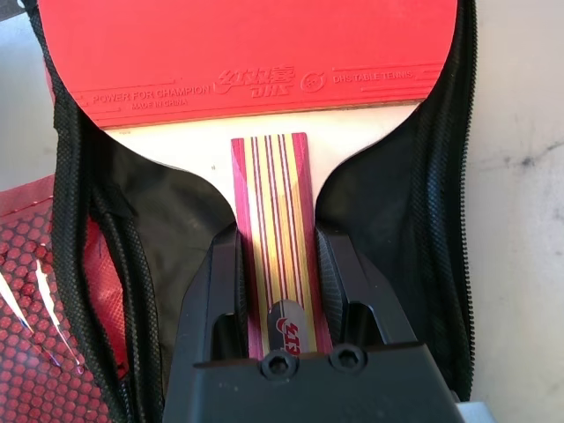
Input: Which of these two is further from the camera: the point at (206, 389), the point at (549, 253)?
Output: the point at (549, 253)
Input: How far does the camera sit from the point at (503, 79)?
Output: 13.6 centimetres
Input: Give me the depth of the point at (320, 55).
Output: 11.6 centimetres
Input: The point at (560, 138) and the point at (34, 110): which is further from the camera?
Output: the point at (34, 110)
